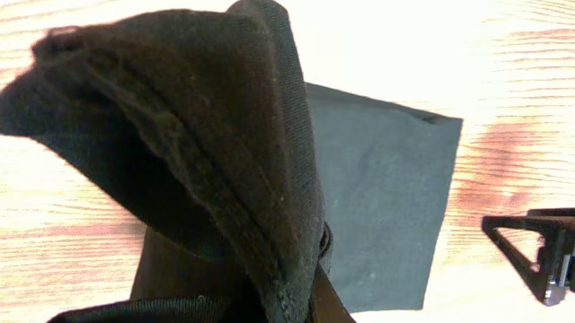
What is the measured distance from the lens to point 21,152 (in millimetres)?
206

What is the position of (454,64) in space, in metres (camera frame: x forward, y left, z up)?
(0.270, -0.154, 0.092)

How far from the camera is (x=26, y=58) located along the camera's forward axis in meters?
0.196

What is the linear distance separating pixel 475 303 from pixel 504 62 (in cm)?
26.5

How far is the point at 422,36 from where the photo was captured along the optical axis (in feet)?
0.846

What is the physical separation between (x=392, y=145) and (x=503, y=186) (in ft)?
0.477

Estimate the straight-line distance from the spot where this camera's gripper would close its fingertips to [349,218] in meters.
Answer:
0.190

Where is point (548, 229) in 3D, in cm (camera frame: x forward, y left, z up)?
(21.1, -18.9, -4.9)

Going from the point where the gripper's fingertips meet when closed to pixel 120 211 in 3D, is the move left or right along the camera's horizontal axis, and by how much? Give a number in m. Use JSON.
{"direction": "left", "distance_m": 0.131}

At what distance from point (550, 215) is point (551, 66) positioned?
0.151m

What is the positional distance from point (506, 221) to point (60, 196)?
0.363 m

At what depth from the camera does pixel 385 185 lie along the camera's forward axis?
27.7 cm

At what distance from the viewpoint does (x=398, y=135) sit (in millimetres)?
270

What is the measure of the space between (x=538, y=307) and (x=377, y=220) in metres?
0.264

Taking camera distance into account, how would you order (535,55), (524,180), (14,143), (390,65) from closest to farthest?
(14,143) → (390,65) → (535,55) → (524,180)

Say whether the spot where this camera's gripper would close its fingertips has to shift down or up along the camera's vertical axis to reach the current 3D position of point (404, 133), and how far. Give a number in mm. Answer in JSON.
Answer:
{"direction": "up", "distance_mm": 61}

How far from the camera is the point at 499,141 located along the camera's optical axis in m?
0.298

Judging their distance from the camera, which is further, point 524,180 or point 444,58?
point 524,180

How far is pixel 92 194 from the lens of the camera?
0.724ft

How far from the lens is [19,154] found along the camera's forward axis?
0.674 ft

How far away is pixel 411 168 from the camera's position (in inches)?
11.02

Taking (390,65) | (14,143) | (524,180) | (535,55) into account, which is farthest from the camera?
(524,180)

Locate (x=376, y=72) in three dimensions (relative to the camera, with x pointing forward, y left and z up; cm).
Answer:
(25.4, -7.7, 7.9)

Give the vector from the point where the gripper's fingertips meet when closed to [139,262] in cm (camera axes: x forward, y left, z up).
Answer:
(11.8, 10.9, -4.0)

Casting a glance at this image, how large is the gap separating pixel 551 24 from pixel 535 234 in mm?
226

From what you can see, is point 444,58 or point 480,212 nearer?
point 444,58

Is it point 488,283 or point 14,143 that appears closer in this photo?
point 14,143
